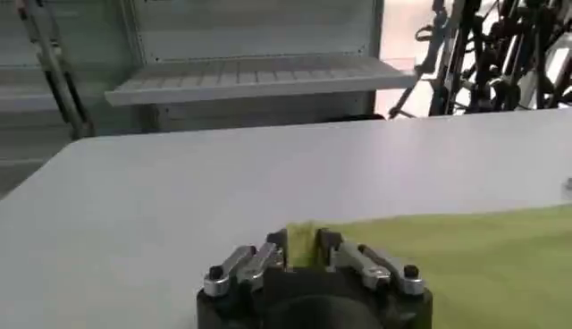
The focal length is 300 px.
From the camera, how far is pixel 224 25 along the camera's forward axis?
107.8 centimetres

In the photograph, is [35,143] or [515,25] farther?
[35,143]

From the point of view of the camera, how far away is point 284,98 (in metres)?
1.206

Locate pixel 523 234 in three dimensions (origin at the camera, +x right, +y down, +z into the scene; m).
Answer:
(0.181, 0.051, 0.223)

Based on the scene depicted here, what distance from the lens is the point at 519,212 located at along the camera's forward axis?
247 millimetres

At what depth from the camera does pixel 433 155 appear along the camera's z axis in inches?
13.44

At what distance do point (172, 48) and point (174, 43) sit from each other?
0.021 m

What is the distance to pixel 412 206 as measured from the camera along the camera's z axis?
0.261 meters

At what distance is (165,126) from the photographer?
1194 mm

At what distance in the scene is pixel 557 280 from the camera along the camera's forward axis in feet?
0.616

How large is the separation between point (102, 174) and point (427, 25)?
1270 millimetres

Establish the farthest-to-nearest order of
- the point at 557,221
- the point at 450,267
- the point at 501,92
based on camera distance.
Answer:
the point at 501,92, the point at 557,221, the point at 450,267

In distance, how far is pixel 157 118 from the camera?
117.4 centimetres

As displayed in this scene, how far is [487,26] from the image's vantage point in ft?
3.229

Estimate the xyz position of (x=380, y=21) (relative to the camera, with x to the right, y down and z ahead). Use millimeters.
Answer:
(363, -571, 1139)

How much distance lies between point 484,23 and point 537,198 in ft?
3.514

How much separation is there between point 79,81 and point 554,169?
0.906 metres

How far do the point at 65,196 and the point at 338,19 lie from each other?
43.75 inches

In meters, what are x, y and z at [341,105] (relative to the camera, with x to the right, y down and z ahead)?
(0.235, -0.270, 1.263)

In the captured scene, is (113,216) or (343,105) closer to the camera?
(113,216)

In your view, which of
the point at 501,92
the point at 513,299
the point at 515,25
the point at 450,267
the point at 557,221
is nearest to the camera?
the point at 513,299

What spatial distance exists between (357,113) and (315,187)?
1072 millimetres

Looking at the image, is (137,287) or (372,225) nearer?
(137,287)
